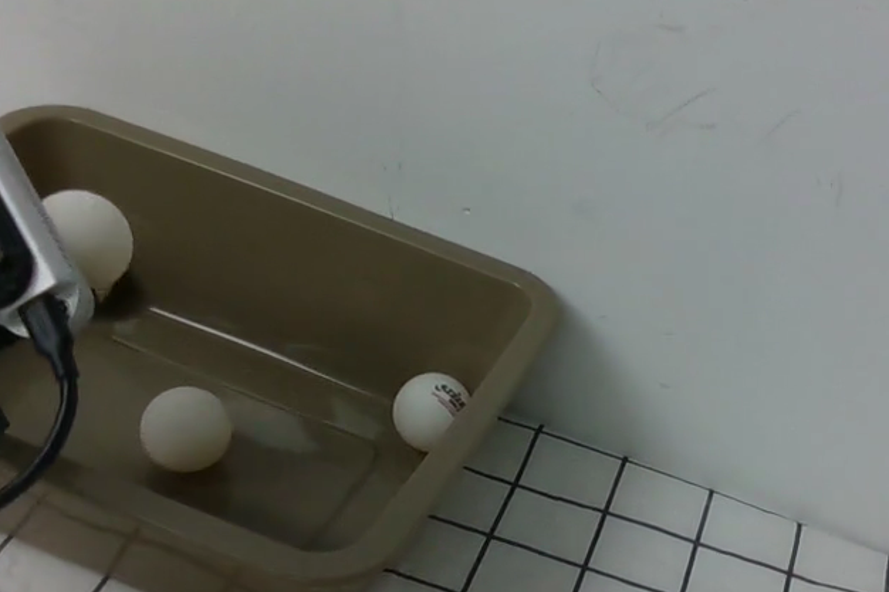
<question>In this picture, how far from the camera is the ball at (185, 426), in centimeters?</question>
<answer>It's about 59.8 centimeters away.</answer>
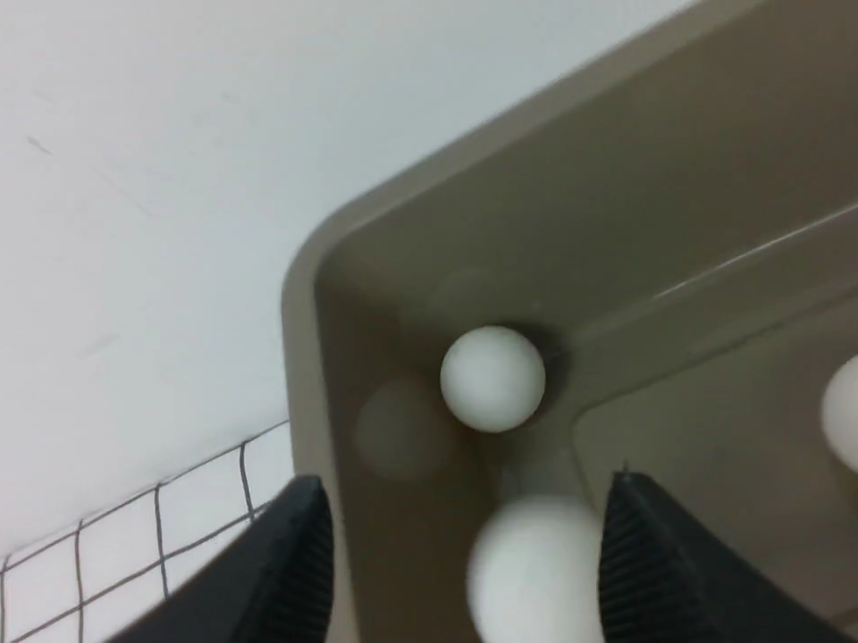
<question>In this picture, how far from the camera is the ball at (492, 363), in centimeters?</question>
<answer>It's about 27.3 centimeters away.</answer>
